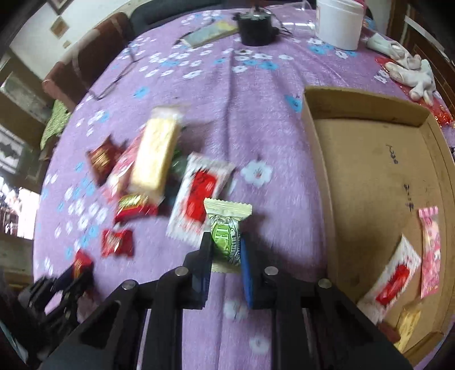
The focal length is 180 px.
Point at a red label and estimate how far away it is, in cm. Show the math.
Location: (202, 185)
Opposite edges: (192, 219), (207, 171)
Apparent size = √((207 − 192)² + (219 − 171)²) = 50 px
Real size ≈ 4.0 cm
Distance = focal length × real size / apparent size = 180 × 4.0 / 50 = 14.4 cm
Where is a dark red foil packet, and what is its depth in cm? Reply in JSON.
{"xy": [117, 243], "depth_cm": 14.3}
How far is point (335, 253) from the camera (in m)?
0.090
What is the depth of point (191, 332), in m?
0.117
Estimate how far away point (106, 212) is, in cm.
17.3
